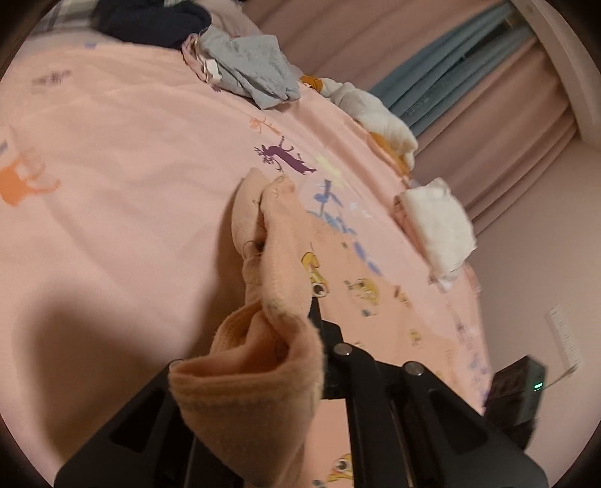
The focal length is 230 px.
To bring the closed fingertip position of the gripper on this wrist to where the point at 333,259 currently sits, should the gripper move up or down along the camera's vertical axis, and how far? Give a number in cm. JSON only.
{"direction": "up", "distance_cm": 2.3}

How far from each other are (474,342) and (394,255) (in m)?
0.462

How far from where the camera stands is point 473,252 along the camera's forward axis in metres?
1.317

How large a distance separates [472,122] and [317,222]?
1.406m

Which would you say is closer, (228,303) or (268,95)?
(228,303)

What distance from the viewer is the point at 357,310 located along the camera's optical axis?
17.9cm

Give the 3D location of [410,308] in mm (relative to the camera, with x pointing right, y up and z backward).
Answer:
(130, -75, -247)

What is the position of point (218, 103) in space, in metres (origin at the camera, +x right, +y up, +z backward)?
(-0.116, 0.199, -0.262)

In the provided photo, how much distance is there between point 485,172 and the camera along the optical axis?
1079mm

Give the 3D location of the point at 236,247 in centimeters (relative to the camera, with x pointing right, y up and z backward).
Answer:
(-3.9, -0.1, -13.5)

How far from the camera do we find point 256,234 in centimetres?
13.8

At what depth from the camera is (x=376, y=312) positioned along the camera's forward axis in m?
0.196

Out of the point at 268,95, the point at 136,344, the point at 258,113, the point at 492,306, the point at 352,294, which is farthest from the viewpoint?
the point at 492,306

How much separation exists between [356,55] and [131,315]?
4.552 feet

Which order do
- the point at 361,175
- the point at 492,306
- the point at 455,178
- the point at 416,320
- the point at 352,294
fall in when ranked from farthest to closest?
the point at 455,178
the point at 492,306
the point at 361,175
the point at 416,320
the point at 352,294

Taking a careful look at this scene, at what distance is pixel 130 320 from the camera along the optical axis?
7.4 cm

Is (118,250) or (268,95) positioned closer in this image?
(118,250)

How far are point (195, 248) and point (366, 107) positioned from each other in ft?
2.627

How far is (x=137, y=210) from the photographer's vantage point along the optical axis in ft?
0.344

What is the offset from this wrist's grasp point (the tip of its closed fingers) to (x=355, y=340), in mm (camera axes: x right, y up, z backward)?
(39, -34, -25)

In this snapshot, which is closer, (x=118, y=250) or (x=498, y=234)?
(x=118, y=250)

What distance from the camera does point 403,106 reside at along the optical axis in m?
1.003

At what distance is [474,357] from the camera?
0.437 m

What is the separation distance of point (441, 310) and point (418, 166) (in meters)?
1.061

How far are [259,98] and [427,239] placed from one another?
1.595 ft

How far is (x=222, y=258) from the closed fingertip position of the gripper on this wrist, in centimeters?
5.4

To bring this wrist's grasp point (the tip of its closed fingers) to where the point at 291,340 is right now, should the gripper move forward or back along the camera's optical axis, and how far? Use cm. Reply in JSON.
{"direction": "back", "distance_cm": 6.4}
